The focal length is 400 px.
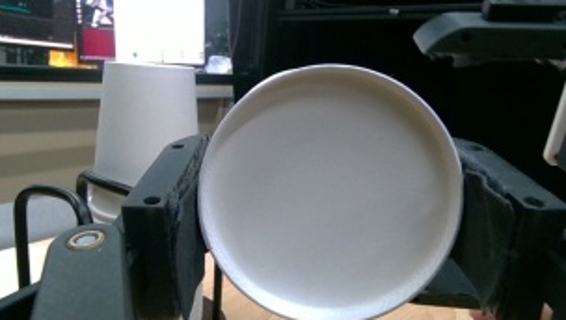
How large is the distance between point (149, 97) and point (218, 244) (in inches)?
6.27

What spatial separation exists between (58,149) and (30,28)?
1.791ft

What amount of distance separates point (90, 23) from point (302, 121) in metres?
1.93

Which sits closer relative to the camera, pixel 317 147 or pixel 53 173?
pixel 317 147

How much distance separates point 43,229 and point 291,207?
2.11 meters

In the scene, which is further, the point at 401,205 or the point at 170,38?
the point at 170,38

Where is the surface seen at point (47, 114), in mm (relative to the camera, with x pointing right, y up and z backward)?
(-807, 157, -1366)

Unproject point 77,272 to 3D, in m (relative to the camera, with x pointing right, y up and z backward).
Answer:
(-0.032, -0.018, -0.062)

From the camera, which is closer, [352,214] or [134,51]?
[352,214]

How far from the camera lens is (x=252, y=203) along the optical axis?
0.312 feet

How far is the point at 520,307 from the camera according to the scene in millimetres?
78

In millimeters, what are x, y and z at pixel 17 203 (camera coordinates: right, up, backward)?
(-150, -25, -225)

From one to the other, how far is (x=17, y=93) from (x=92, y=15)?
0.62m

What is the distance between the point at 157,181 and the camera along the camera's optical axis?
0.275 feet

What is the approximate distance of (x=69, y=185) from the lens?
147.9 centimetres

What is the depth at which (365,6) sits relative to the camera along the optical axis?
4.078ft

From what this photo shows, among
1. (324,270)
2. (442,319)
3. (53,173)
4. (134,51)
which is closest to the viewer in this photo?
(324,270)

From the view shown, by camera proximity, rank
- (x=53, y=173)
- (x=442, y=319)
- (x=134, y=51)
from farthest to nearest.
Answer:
(x=134, y=51) > (x=53, y=173) > (x=442, y=319)

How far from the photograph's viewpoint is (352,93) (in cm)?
9.7

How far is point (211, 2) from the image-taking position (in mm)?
2126

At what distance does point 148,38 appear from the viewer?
191.0 centimetres

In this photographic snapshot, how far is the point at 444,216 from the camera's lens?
0.09 meters
